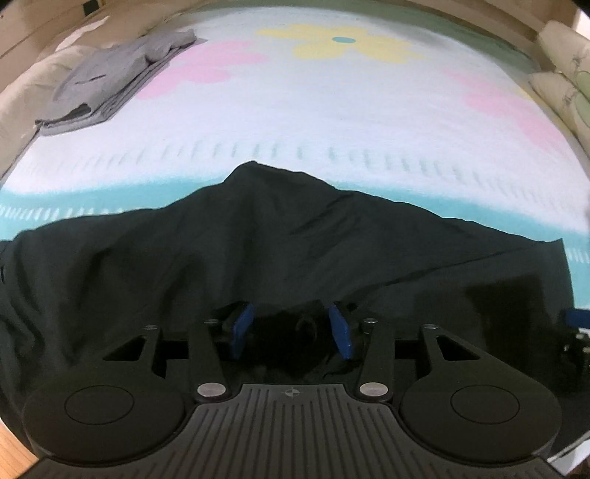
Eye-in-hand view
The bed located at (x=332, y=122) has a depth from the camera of 309 millimetres.
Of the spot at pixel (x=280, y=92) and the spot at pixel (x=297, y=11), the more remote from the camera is the spot at pixel (x=297, y=11).
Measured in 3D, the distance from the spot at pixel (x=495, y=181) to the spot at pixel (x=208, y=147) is 354 millimetres.
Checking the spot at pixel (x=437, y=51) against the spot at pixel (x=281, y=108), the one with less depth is the spot at pixel (x=281, y=108).
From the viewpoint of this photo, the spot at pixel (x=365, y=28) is 540 millimetres away.
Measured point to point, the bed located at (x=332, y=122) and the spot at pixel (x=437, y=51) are 568 millimetres apart.
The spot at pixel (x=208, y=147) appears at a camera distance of 269 millimetres.
